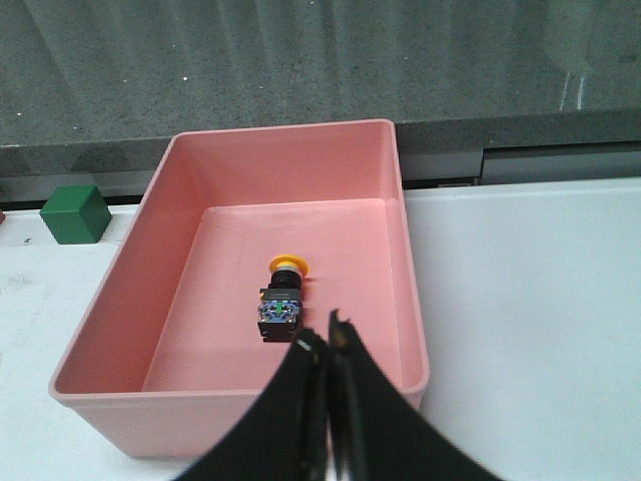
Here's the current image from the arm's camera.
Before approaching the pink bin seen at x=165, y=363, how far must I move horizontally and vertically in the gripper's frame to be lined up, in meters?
left 0.139 m / down 0.193 m

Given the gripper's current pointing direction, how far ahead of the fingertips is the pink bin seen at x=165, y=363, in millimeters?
269 mm

